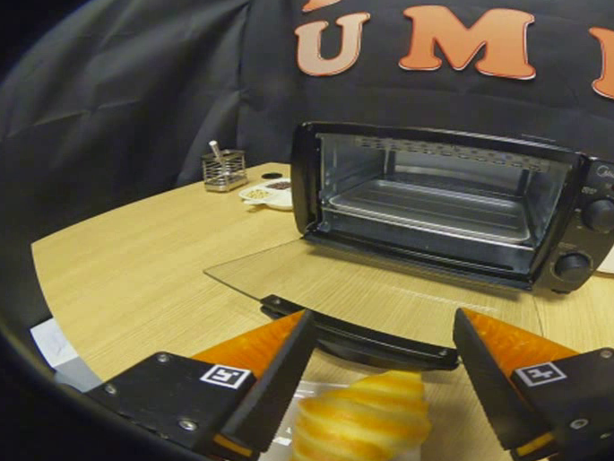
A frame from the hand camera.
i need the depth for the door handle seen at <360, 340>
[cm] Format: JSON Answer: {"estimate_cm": 18.6}
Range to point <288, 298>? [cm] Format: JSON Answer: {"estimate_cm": 31.0}
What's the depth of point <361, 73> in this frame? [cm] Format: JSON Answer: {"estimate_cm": 80.2}
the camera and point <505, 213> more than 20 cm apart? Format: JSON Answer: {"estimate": true}
